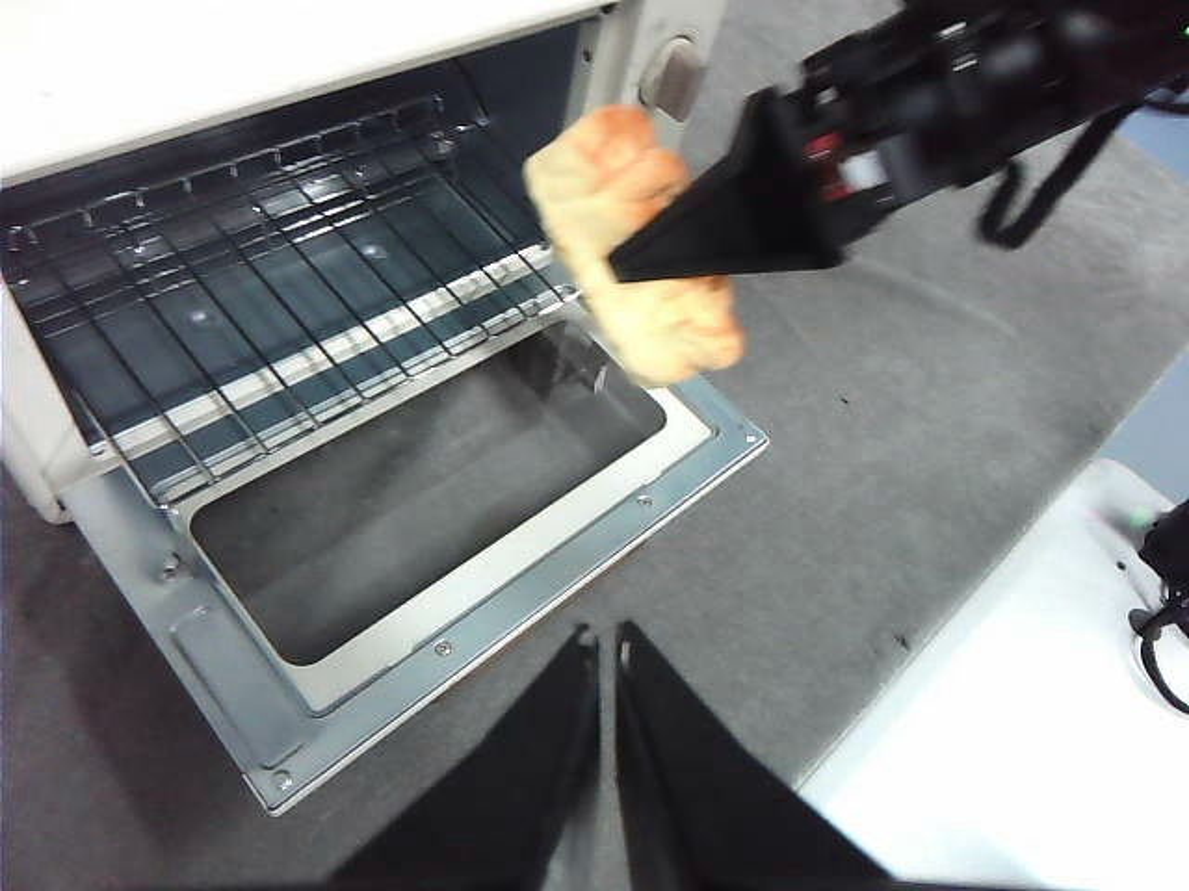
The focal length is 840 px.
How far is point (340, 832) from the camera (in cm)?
34.2
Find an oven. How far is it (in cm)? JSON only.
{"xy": [316, 390], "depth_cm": 40.7}
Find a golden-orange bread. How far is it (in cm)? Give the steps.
Position in the image: (601, 180)
Edge pixels: (581, 118), (691, 374)
Size in the image = sqrt((691 - 581)^2 + (374 - 118)^2) = 279 px
Real size ≈ 10.6 cm
Distance = focal length * real size / size in the image = 840 * 10.6 / 279 = 31.9 cm
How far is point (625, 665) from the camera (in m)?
0.10
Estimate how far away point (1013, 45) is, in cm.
25.5
